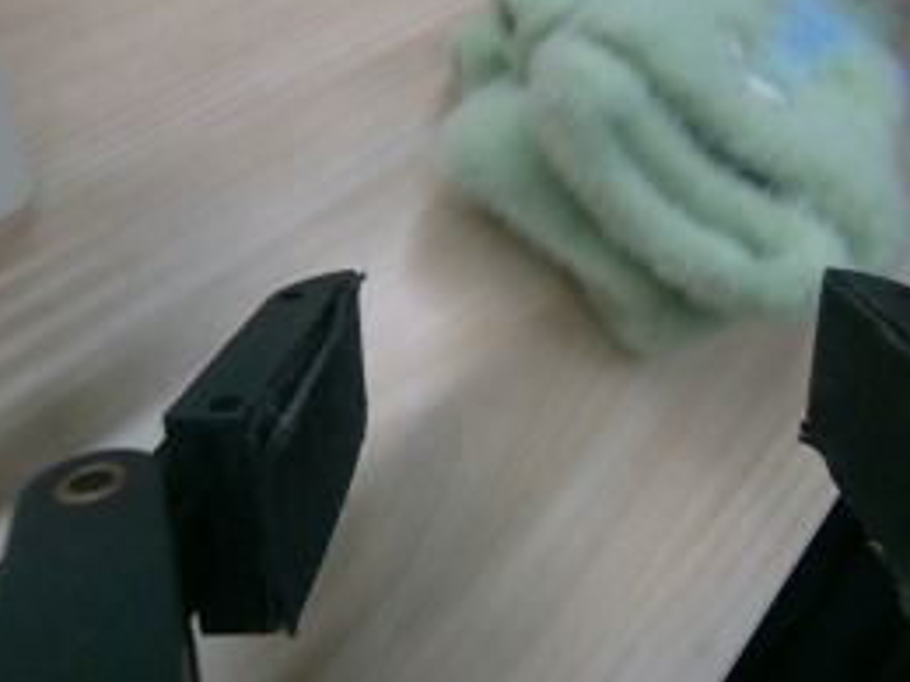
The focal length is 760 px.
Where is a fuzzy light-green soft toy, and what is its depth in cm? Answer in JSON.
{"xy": [673, 127], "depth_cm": 12.9}
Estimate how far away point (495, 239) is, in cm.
15.6
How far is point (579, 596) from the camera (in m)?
0.125
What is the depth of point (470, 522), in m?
0.126
